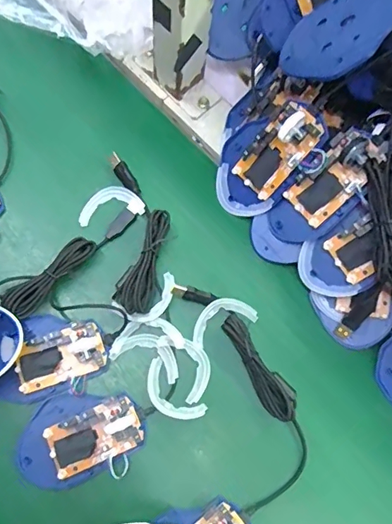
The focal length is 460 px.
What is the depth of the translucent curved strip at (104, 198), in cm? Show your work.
Opposite edges: (78, 218), (144, 204)
Physical size ≈ 6.7 cm
Size in the image = √((144 − 78)² + (218 − 204)²) = 67 px
Depth = focal length × physical size ÷ size in the image = 460 × 6.7 ÷ 67 = 46.0 cm
